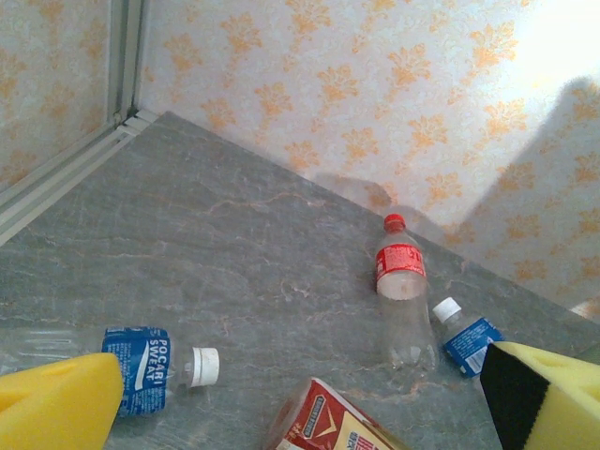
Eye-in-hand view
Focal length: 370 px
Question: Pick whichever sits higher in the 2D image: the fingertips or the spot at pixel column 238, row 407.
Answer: The fingertips

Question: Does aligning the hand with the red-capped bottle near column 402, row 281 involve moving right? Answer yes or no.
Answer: Yes

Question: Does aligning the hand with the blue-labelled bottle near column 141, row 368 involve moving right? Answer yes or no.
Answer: No

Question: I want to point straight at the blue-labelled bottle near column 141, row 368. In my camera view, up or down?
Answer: Down

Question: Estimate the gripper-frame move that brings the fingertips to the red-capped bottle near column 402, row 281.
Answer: 12.7 cm right / 19.0 cm down / 31.5 cm forward

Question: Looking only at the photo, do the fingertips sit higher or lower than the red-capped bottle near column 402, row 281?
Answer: Lower

